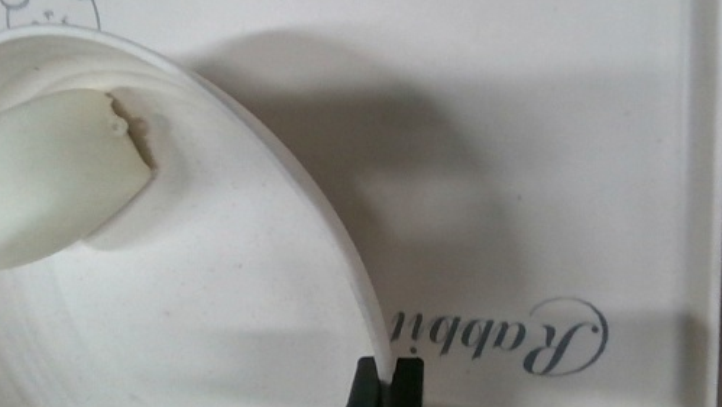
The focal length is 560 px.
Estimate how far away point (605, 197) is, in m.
0.165
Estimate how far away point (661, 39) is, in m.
0.153
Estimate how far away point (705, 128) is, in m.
0.152
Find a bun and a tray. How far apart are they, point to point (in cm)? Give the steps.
Bun: at (48, 190), depth ≈ 15.9 cm
Tray: at (540, 125), depth ≈ 16.8 cm
Gap in the image plane ≈ 14.4 cm
Depth gap = 16.8 − 15.9 = 0.9 cm
Distance = √(gap in the image plane² + depth gap²) = √(14.4² + 0.9²) = 14.4 cm
